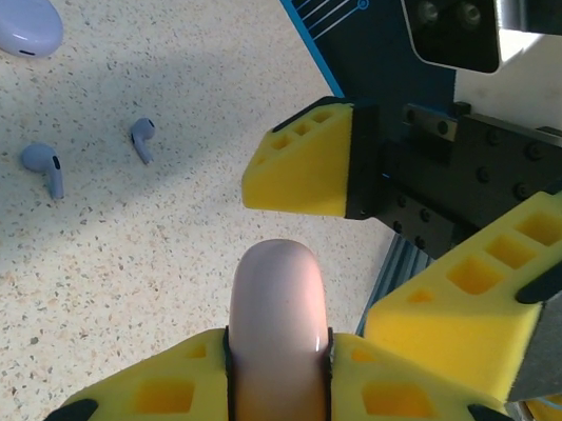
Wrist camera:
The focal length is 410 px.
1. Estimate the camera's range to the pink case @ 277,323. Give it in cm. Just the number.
7.6
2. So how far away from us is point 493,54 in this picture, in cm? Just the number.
13.6
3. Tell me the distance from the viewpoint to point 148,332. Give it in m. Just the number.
0.245
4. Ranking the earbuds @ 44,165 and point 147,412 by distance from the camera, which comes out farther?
earbuds @ 44,165
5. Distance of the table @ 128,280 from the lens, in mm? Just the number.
248
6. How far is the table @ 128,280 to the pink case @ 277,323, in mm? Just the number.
196
